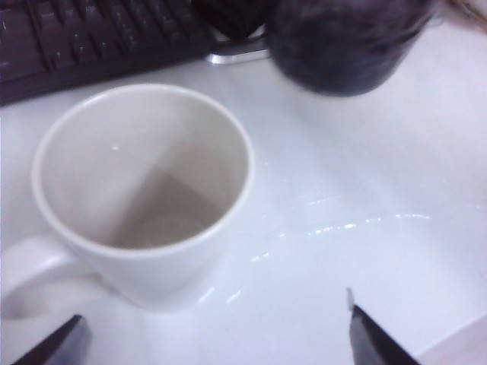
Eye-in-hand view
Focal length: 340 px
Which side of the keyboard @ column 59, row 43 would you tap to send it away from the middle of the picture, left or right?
right
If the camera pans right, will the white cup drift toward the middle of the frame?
no
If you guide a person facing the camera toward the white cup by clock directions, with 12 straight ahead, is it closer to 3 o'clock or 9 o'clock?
3 o'clock
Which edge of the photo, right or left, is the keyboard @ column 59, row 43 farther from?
right
